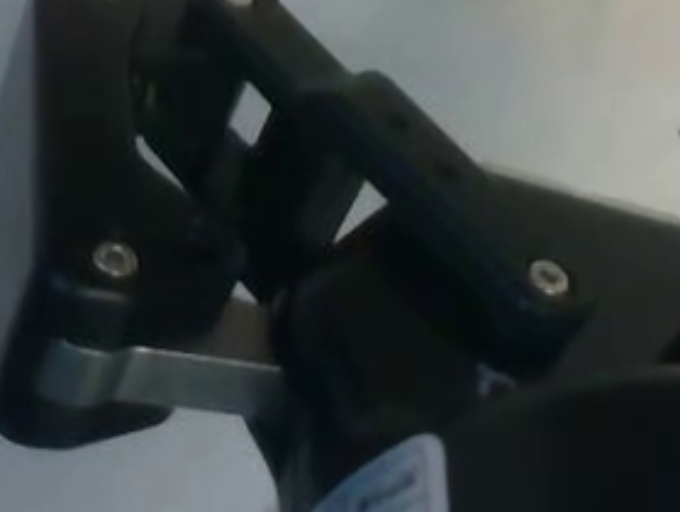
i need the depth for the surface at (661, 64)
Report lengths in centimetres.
34.9
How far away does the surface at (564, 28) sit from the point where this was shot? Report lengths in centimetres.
34.0
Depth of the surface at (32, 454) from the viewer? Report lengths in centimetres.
41.2
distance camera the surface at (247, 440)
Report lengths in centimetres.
41.5
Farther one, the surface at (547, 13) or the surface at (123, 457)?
surface at (123, 457)
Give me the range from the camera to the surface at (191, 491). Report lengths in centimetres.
42.7
